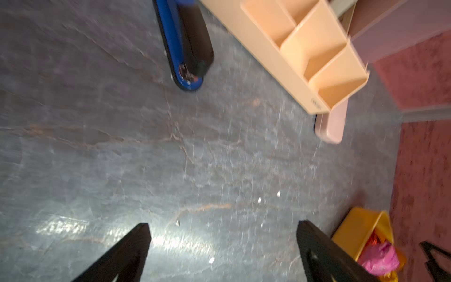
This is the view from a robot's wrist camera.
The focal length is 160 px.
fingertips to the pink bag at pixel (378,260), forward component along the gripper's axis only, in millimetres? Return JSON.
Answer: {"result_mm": 119}
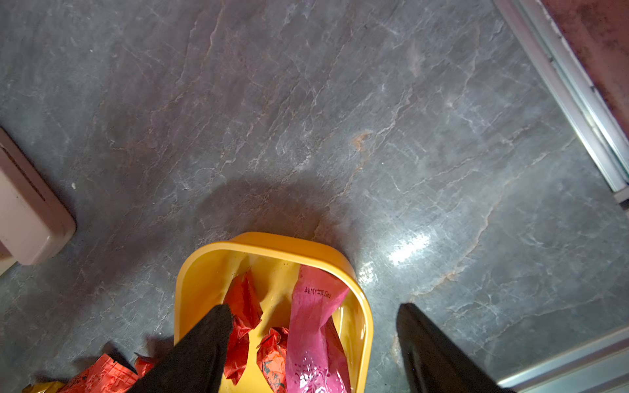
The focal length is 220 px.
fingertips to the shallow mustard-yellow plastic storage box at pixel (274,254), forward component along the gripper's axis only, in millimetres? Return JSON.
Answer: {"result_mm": 69}
